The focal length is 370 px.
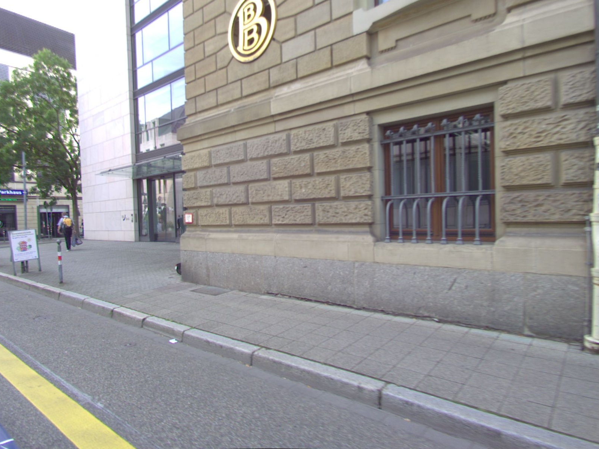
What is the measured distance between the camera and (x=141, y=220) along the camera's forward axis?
19972 mm

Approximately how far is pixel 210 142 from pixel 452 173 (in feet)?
15.1

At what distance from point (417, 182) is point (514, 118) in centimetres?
136

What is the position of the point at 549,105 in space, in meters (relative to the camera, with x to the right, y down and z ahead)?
(2.62, -1.21, 4.12)

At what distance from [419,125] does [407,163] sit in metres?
0.55

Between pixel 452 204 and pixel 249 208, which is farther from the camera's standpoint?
pixel 249 208

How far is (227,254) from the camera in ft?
23.2

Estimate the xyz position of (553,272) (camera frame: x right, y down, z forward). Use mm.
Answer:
(2590, 479, 4040)

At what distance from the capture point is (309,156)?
593 cm

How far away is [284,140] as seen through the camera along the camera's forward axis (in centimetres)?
623

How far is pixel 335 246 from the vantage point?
18.4ft

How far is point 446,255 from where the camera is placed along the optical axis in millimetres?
4656

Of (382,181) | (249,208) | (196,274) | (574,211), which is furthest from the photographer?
(196,274)

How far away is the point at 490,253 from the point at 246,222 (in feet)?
13.2

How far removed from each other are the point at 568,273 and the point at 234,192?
508cm

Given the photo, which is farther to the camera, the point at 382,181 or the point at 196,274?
the point at 196,274

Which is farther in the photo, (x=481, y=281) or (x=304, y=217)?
(x=304, y=217)

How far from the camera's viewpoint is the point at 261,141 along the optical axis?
651 cm

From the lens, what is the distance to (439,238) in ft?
16.1

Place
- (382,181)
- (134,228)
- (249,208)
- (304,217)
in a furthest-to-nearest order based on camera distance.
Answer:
(134,228) > (249,208) > (304,217) > (382,181)

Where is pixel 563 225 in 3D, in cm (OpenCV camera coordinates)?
(272, 1, 408)

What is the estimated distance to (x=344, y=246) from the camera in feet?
18.0

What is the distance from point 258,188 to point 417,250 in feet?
9.78
